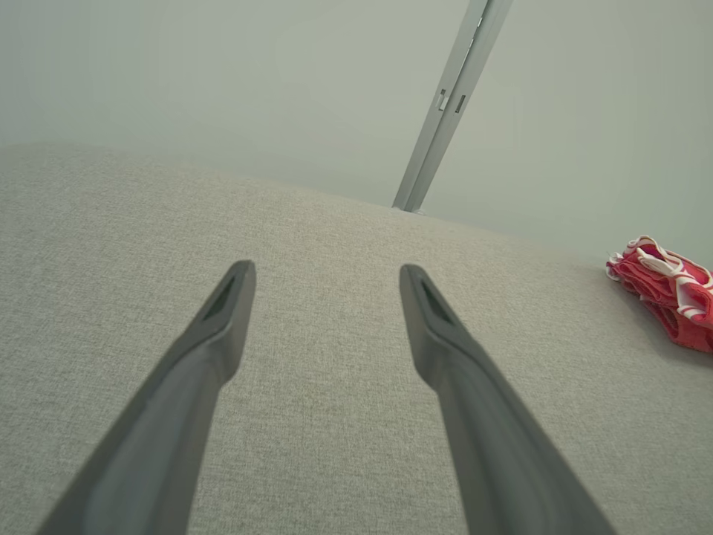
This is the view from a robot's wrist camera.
**What depth does the camera see point x=437, y=309 at in centimetres?**
~9.7 centimeters

**Locate the garment and estimate the distance from the camera (centimetres).**
x=706, y=308, 33.3 centimeters

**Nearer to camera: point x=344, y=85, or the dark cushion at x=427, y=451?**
dark cushion not visible

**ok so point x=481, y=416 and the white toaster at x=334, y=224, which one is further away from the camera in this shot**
white toaster not found

